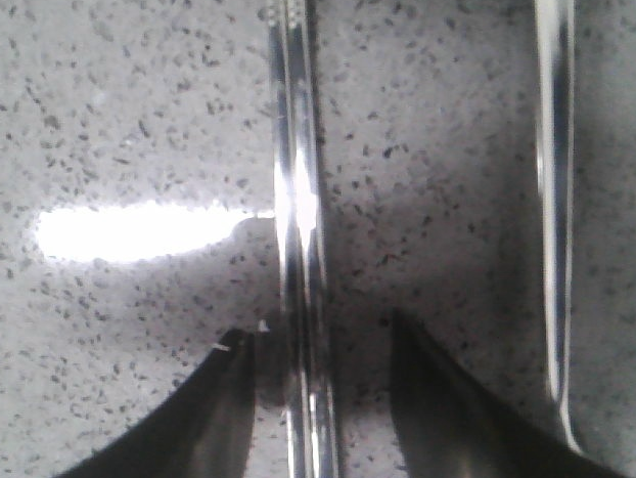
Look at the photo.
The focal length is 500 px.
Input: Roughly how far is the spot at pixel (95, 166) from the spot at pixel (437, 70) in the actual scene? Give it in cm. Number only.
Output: 7.9
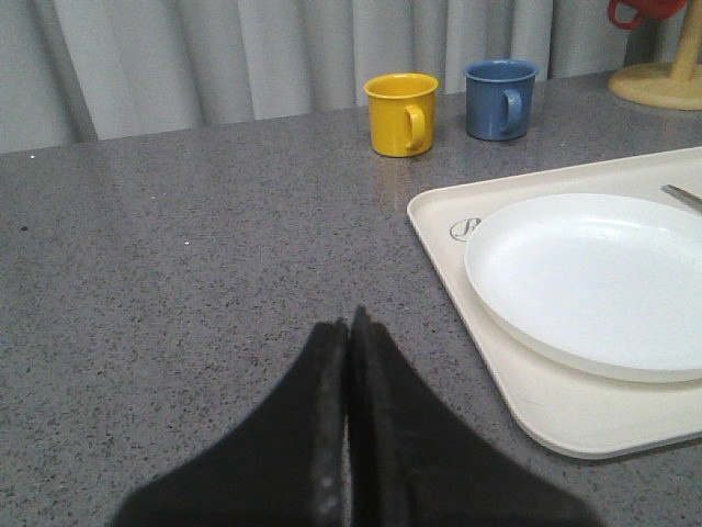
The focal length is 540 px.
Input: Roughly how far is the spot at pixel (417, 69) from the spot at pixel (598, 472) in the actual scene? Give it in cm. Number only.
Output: 58.0
